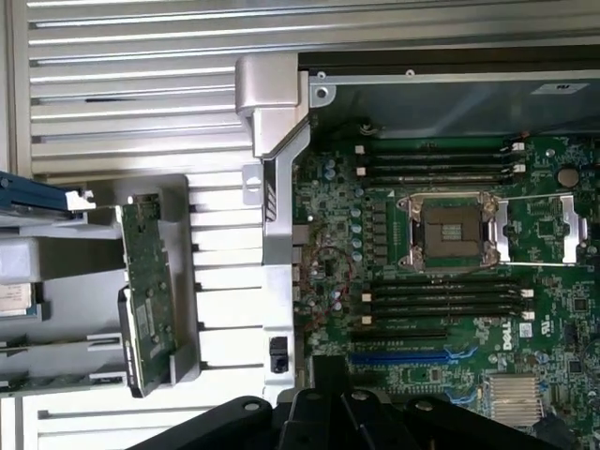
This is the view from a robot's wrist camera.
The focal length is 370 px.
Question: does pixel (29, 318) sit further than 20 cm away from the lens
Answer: yes

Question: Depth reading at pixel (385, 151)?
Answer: 35.5 cm

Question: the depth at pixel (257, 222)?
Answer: 37.3 cm

